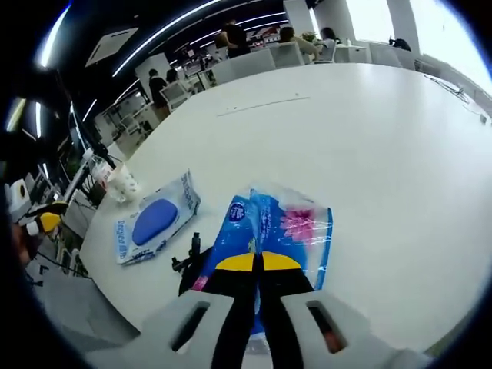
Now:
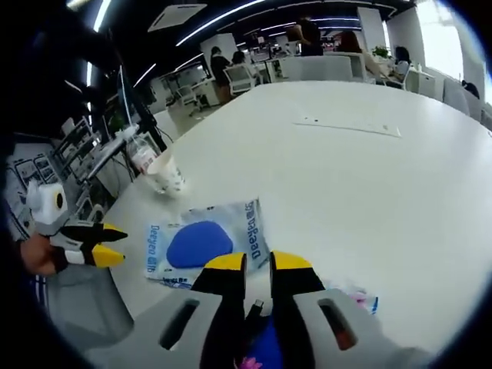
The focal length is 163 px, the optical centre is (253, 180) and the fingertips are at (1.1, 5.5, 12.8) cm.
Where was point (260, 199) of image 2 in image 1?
[191, 170]
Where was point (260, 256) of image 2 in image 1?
[193, 203]
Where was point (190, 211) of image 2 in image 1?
[144, 199]
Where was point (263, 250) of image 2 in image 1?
[194, 198]
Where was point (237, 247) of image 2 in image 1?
[180, 208]
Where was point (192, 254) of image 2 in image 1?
[150, 228]
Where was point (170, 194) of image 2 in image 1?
[129, 198]
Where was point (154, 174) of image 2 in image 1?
[112, 180]
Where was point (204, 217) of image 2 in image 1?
[155, 198]
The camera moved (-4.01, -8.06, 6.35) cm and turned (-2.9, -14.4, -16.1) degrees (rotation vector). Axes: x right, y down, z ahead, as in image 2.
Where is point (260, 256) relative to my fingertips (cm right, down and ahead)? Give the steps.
Match in image 1: (193, 203)
Lens distortion: too large to triangulate
Estimated depth ~ 16.8 cm
Right of the camera ~ 0.9 cm
Down from the camera ~ 8.6 cm
Offset = (right, down, depth) - fingertips = (0.9, 8.6, 16.8) - (1.1, 5.5, 12.8) = (-0.2, 3.1, 4.0) cm
Between the fingers? no
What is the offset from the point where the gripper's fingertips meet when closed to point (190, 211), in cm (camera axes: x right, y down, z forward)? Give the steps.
Match in image 1: (144, 199)
Lens distortion: too large to triangulate
Estimated depth ~ 25.6 cm
Right of the camera ~ -10.6 cm
Down from the camera ~ 5.4 cm
Offset = (right, down, depth) - fingertips = (-10.6, 5.4, 25.6) - (1.1, 5.5, 12.8) = (-11.7, -0.1, 12.8) cm
Between the fingers? no
